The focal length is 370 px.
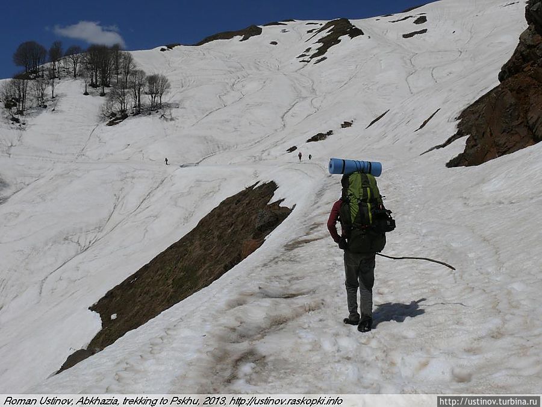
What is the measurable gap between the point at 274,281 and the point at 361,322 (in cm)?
347

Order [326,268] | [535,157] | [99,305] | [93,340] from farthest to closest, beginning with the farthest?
[99,305] > [93,340] > [535,157] > [326,268]

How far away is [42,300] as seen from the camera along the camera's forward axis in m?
32.9

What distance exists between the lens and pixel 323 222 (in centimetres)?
1453

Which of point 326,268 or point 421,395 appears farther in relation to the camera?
point 326,268

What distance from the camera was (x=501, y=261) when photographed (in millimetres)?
7441

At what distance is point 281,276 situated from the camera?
31.8 ft

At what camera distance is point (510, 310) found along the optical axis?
220 inches

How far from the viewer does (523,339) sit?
4.80 metres

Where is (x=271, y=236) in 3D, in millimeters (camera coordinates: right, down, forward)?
(13, 1430, 16016)

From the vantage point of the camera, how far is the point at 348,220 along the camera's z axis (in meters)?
5.99

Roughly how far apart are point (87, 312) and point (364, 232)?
82.0 ft

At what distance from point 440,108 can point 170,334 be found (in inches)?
1403

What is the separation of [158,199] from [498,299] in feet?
139

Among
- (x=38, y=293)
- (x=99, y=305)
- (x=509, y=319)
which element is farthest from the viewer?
(x=38, y=293)

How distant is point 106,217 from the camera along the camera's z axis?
45031 millimetres

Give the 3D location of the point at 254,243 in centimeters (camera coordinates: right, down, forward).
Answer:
(-80, 191, 1788)

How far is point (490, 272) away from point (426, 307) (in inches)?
65.6

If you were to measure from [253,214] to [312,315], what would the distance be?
18370 millimetres

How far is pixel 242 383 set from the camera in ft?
16.8

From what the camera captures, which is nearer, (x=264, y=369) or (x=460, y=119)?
(x=264, y=369)

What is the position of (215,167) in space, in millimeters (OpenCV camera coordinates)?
(-6766, -4363, 45562)

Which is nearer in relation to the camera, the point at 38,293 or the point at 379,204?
the point at 379,204
